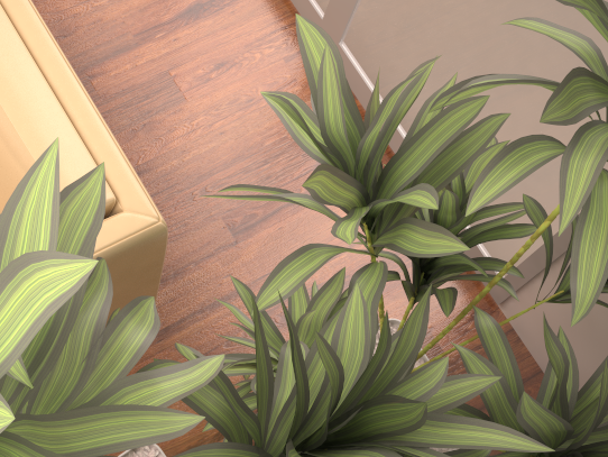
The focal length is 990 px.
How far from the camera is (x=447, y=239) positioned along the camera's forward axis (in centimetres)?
159

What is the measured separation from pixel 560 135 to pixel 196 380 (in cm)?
159

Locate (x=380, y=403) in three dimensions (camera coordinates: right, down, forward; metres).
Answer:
(0.11, 0.25, 1.43)

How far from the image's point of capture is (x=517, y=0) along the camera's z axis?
97.2 inches

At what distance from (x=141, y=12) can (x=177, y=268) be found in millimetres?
907

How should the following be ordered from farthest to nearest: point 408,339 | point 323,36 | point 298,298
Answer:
point 298,298, point 323,36, point 408,339

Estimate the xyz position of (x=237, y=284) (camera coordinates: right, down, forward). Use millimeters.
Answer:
(-153, 128, 2255)

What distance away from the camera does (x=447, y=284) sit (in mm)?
3157

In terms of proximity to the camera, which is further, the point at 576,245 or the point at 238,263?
the point at 238,263

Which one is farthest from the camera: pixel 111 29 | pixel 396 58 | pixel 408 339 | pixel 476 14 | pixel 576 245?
pixel 111 29

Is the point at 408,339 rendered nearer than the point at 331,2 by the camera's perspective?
Yes

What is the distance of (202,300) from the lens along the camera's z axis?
2.97 metres

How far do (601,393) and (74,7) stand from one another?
7.59 feet

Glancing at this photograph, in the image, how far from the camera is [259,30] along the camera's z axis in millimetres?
3378

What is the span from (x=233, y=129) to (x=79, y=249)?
85.6 inches

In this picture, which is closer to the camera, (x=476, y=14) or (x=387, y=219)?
(x=387, y=219)

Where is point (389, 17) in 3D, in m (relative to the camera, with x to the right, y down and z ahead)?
(0.25, -0.61, 2.97)

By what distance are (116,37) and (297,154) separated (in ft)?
2.32

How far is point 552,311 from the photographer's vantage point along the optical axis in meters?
2.92

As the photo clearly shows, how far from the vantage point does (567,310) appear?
2.86 meters

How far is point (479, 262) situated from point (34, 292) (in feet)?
4.75

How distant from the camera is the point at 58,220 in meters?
0.95

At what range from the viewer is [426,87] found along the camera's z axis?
9.72 ft
